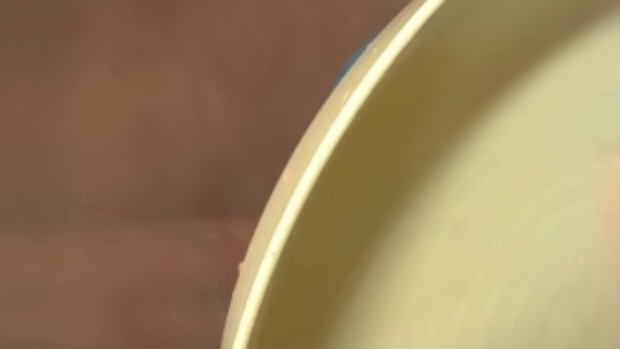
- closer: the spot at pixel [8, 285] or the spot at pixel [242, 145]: the spot at pixel [242, 145]
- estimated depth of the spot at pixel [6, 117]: 0.53 meters
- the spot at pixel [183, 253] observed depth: 0.38 meters
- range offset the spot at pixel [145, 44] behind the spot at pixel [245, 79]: 0.06 meters
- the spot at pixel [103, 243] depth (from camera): 0.42 meters
